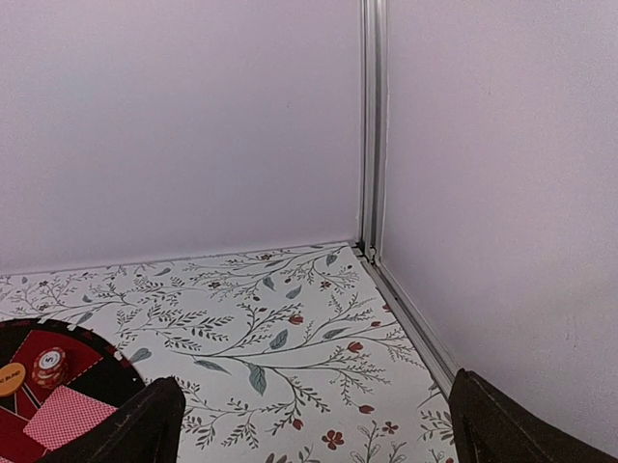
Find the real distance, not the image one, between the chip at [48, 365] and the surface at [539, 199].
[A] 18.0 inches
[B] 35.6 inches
A
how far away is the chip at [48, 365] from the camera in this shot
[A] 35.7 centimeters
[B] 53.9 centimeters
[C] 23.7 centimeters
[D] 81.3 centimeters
C
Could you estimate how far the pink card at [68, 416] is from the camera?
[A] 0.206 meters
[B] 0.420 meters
A
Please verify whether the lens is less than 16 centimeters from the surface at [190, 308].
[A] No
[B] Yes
A
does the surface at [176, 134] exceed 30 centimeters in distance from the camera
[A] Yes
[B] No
A
